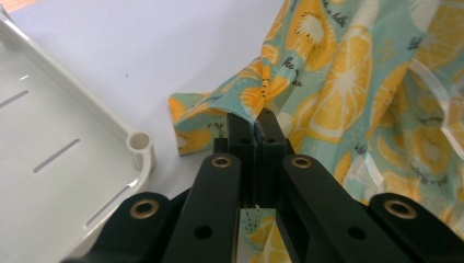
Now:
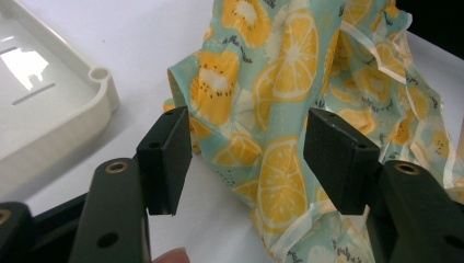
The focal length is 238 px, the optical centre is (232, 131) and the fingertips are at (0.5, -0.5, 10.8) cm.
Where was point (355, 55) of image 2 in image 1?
[409, 108]
